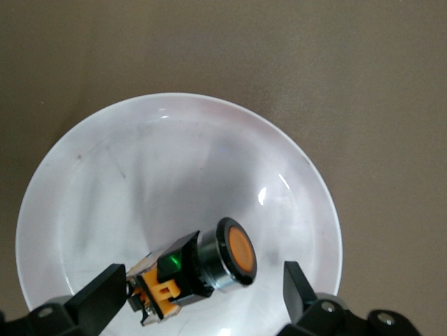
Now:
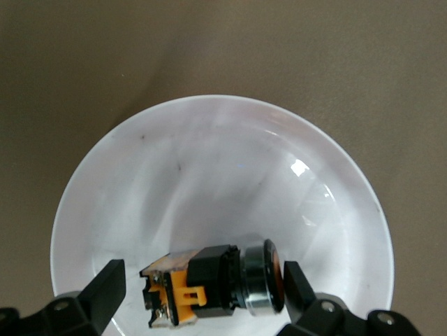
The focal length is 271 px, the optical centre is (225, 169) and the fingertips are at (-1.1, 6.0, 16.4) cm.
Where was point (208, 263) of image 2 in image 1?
[173, 257]
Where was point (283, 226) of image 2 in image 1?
[236, 203]
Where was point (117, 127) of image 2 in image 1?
[48, 154]
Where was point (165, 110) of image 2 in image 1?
[89, 125]
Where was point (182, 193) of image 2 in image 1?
[135, 197]
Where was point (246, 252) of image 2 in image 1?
[202, 237]
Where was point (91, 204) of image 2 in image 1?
[50, 232]
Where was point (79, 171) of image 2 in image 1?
[26, 205]
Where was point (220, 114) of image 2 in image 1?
[145, 114]
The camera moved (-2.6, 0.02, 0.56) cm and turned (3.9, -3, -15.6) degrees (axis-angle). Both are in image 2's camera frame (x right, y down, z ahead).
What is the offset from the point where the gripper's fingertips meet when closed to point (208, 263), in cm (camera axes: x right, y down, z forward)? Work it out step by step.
In image 1: (173, 257)
Lens distortion: small
Without the rotation = (173, 257) rotated by (-3.9, 3, 15.6) degrees = (162, 261)
Shift in x = 162 − 208 = -46 px
Pixels from centre = 162 − 225 = -63 px
Depth = (focal length × move right − pixels from centre × move ahead) / shift = (271 × (-2.6) − (-63) × 0.56) / (-46) = (-704.6 − (-35.28)) / (-46) = -669.32 / (-46) = 14.6 cm
Right of the camera = (x − centre x) × depth / focal length = (208 − 225) × 14.6 / 271 = -0.9 cm
Down from the camera = (y − centre y) × depth / focal length = (263 − 169) × 14.6 / 271 = 5.1 cm
From the fingertips = (right, down, depth) − fingertips = (-0.9, 5.1, 14.6) − (-1.1, 6.0, 16.4) = (0.2, -0.9, -1.8) cm
Would closing now pinch that exact spot? maybe
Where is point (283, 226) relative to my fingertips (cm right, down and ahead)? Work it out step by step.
In image 1: (236, 203)
Lens distortion: small
Without the rotation = (236, 203) rotated by (-3.9, 3, 15.6) degrees = (238, 225)
Shift in x = 238 − 283 = -45 px
Pixels from centre = 238 − 225 = 13 px
Depth = (focal length × move right − pixels from centre × move ahead) / shift = (271 × (-2.6) − 13 × 0.56) / (-45) = (-704.6 − 7.28) / (-45) = -711.88 / (-45) = 15.8 cm
Right of the camera = (x − centre x) × depth / focal length = (283 − 225) × 15.8 / 271 = 3.4 cm
Down from the camera = (y − centre y) × depth / focal length = (226 − 169) × 15.8 / 271 = 3.3 cm
From the fingertips = (right, down, depth) − fingertips = (3.4, 3.3, 15.8) − (-1.1, 6.0, 16.4) = (4.5, -2.7, -0.6) cm
Would closing now pinch that exact spot? no
